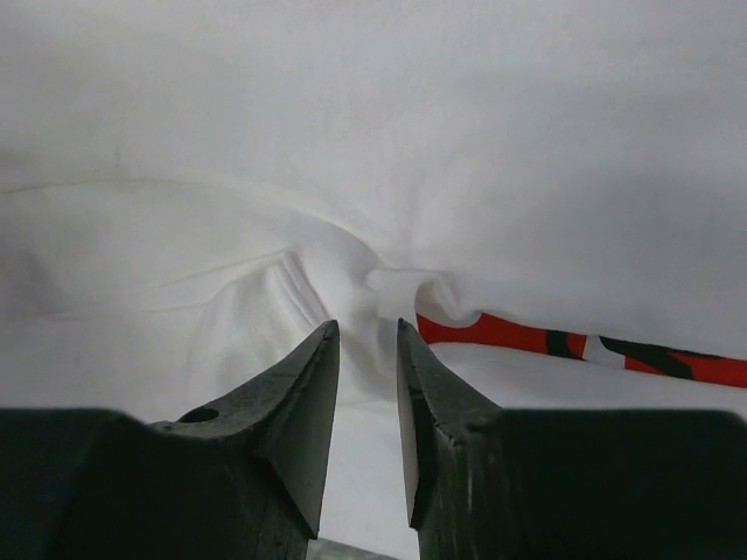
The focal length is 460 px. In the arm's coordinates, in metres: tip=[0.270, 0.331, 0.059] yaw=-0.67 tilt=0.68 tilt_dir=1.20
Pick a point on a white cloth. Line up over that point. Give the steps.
White cloth: pixel (218, 162)
Going straight down, the gripper lands at: (392, 303)
Gap right in the image ≈ -0.076 m
Gap up in the image ≈ 0.056 m
Image right, in the arm's axes = (cos(yaw), sin(yaw)) = (cos(-0.67), sin(-0.67)) = (0.784, -0.621)
Image up, in the arm's axes = (-sin(yaw), cos(yaw)) = (0.621, 0.784)
Move = gap right × image right + gap up × image up = -0.076 × (0.784, -0.621) + 0.056 × (0.621, 0.784) = (-0.025, 0.091) m
Goal = tip + move = (0.270, 0.331) + (-0.025, 0.091) = (0.245, 0.422) m
Distance to move = √((-0.025)² + 0.091²) = 0.094 m
Already lined up (within 0.02 m)? 0.094 ≥ 0.02, so no
